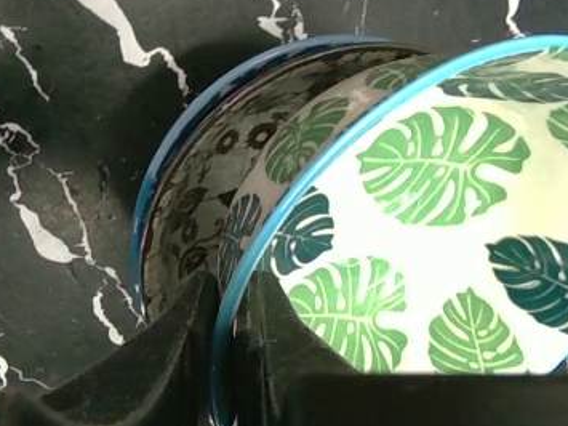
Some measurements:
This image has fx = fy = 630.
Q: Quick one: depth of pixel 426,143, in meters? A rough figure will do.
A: 0.18m.
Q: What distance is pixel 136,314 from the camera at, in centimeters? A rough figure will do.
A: 24cm.
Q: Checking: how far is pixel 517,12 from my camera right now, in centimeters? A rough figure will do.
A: 25cm.
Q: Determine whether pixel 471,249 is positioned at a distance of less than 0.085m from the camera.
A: No.
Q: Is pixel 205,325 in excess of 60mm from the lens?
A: Yes.
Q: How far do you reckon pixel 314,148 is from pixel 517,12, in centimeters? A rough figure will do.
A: 17cm.
